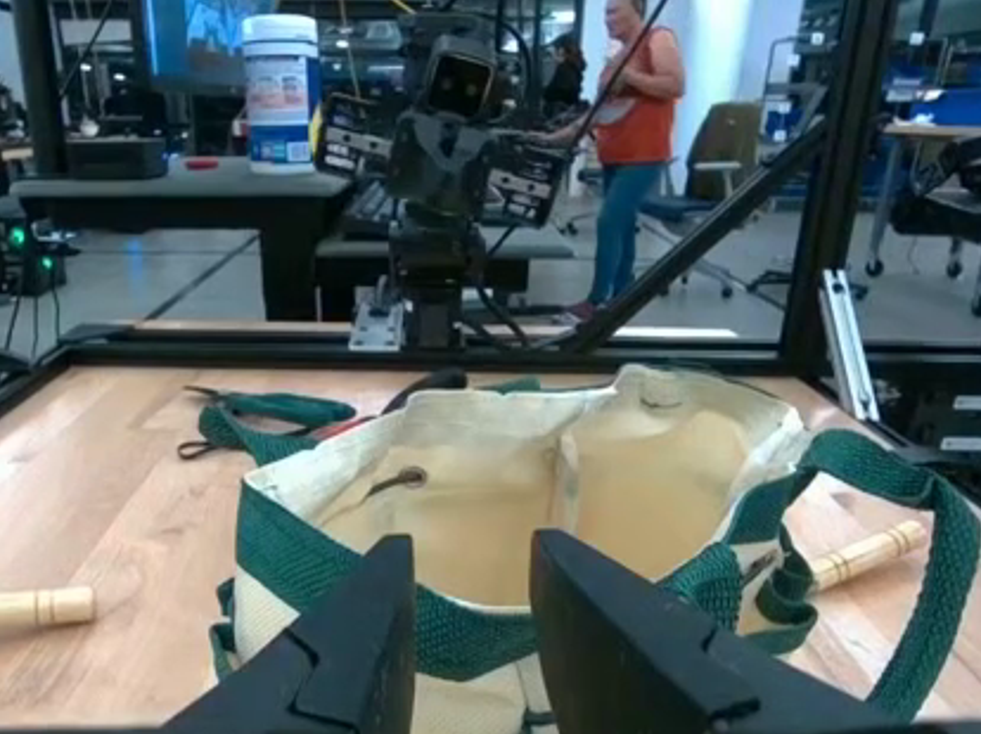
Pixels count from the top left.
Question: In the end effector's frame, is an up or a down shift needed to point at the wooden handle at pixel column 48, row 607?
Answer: down

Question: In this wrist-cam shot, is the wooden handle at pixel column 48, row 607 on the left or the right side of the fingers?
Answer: left

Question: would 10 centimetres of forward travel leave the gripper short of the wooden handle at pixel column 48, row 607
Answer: yes

